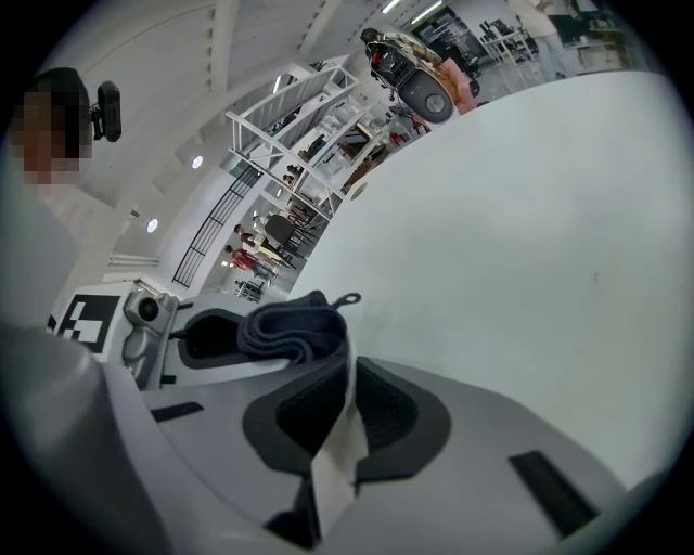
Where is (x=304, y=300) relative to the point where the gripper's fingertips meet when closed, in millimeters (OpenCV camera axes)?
(-25, -36, 5)

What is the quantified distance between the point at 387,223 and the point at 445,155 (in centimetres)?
13.9

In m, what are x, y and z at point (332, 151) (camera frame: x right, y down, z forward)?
(-0.199, -1.439, 1.595)

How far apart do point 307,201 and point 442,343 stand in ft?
7.722

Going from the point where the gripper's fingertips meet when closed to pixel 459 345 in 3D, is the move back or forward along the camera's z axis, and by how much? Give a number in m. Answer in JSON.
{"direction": "back", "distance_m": 0.022}

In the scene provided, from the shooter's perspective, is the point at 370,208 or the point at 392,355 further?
the point at 370,208

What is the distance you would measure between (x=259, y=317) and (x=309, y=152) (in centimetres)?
199.4

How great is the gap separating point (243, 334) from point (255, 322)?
11mm

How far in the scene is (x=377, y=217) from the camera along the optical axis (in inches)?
9.75

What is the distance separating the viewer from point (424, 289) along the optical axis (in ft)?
0.416

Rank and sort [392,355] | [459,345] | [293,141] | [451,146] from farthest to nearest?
1. [293,141]
2. [451,146]
3. [392,355]
4. [459,345]

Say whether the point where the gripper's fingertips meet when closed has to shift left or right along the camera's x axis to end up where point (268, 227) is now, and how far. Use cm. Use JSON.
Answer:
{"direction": "left", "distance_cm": 133.6}

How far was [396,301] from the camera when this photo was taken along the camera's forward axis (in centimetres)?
14.3

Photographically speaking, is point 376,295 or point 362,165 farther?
point 362,165

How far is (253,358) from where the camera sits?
9.1 cm

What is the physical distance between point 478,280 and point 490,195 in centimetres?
8.6

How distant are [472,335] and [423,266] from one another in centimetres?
7.3

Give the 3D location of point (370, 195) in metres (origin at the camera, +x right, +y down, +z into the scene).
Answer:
(0.043, -0.169, 0.318)

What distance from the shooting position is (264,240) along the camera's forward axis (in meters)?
2.665

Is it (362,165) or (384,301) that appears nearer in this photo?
(384,301)

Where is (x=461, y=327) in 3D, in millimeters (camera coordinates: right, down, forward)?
(72, 33, 91)

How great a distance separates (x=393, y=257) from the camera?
176 mm

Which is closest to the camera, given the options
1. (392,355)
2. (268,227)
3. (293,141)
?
(392,355)

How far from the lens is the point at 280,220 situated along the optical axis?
8.438 feet

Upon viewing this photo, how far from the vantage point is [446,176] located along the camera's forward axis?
0.167 m

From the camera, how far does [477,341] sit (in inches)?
3.04

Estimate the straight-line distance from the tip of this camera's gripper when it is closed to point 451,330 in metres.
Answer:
0.077
